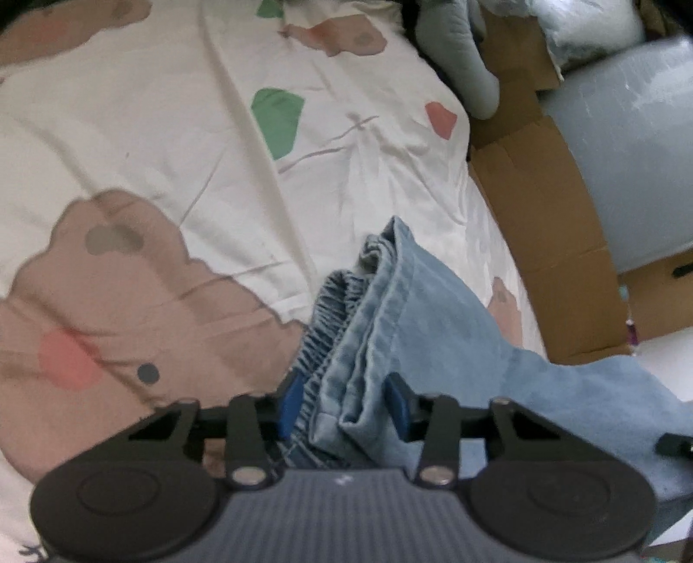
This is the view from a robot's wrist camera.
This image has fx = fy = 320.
Does the point at (x=549, y=440) sit beyond the 10 centimeters mark from the camera? (Y/N) N.
What's the depth of the point at (x=481, y=232) in this frame? Report lengths in cm. Approx. 46.4 centimeters.
Give me the depth of the point at (x=153, y=423). Report lengths in cm. Approx. 7.8 centimeters.
Tell me the distance between the point at (x=481, y=232) and the point at (x=245, y=71). Report lengths in cm. Approx. 39.9 centimeters.
What's the spatial distance between the point at (x=153, y=423) and the point at (x=185, y=153)? Report lengths in cm. Approx. 16.9 centimeters.
How far does the camera sit from the point at (x=185, y=153)? Report lengths in cm. Approx. 17.5 centimeters.
What's the camera depth reading for the point at (x=245, y=71)? Report lengths in cm. Approx. 21.7 centimeters.
depth from camera for the point at (x=559, y=286)
Report lengths in cm. Approx. 57.5 centimeters.
